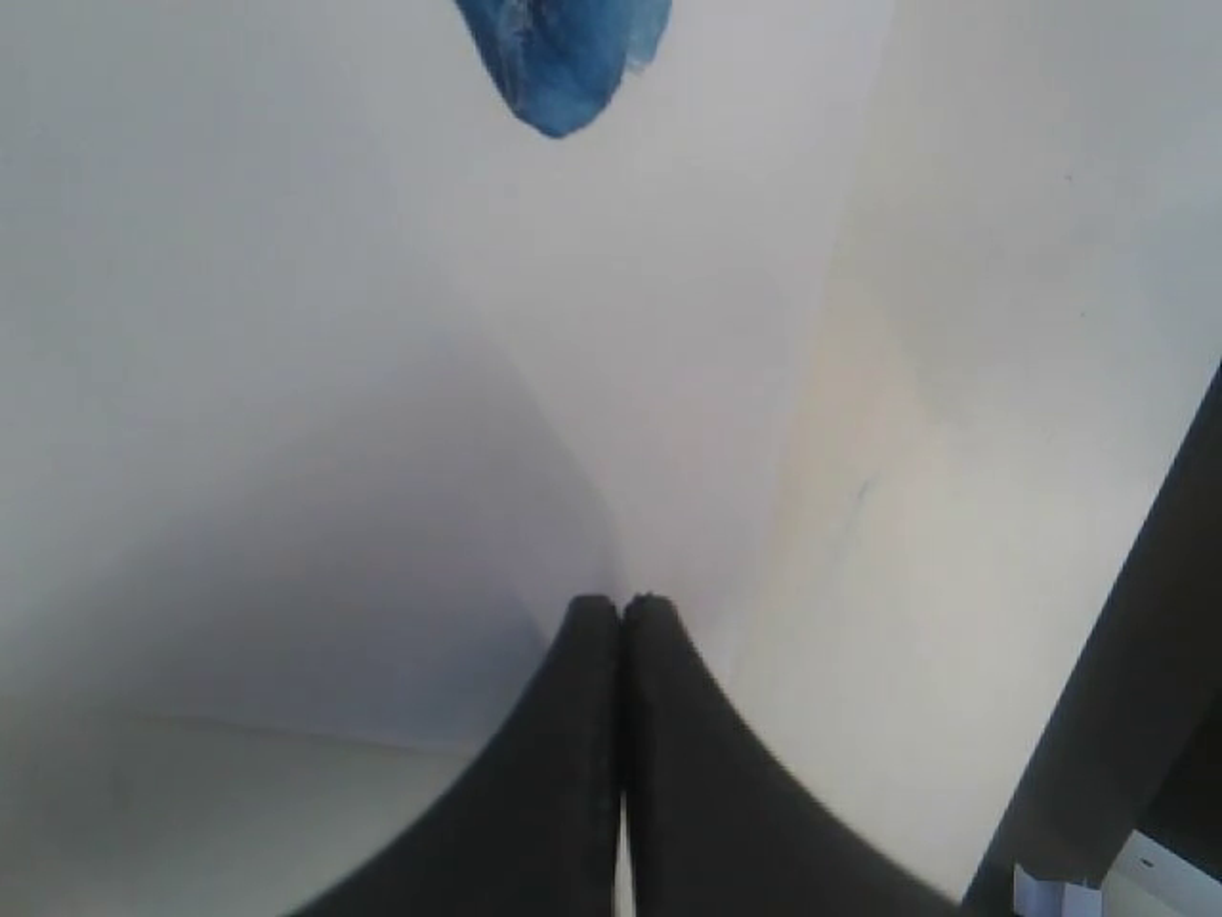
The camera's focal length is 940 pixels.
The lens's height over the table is ten centimetres.
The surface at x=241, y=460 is zero centimetres above the table.
